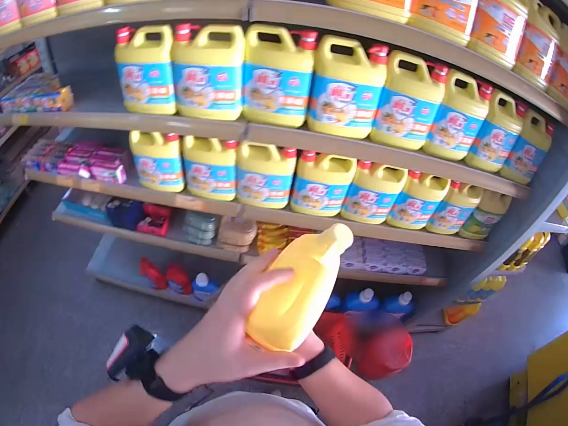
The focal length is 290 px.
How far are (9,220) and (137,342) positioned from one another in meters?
2.235

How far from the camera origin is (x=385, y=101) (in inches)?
21.76

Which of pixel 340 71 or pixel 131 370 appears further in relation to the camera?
pixel 340 71

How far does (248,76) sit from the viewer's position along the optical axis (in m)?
0.543

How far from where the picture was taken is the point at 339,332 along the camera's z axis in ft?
4.335

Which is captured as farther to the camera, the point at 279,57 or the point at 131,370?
the point at 279,57

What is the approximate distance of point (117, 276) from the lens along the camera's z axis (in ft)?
4.227

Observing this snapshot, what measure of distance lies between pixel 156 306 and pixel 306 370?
1.335 m

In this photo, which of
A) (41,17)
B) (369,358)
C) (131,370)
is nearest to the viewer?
(131,370)

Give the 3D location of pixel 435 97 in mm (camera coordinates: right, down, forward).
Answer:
(347, -243, 532)

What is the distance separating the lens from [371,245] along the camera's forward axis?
1084mm

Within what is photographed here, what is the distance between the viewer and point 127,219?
0.989m

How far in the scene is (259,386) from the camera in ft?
4.060

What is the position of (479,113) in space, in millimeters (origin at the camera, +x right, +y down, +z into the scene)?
(487, -223, 540)

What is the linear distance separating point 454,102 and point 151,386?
2.445 feet

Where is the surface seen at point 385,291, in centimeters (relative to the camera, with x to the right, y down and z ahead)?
(49.0, 36.7, 125.0)

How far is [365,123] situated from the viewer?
60.2cm

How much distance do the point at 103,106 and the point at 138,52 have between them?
96.4 centimetres

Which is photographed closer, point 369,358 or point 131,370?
point 131,370

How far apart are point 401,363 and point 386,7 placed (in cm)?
151.9

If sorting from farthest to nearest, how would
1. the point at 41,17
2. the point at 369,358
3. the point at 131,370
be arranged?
1. the point at 369,358
2. the point at 41,17
3. the point at 131,370

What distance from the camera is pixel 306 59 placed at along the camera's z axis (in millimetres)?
504

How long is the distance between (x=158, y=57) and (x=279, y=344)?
56.7 centimetres
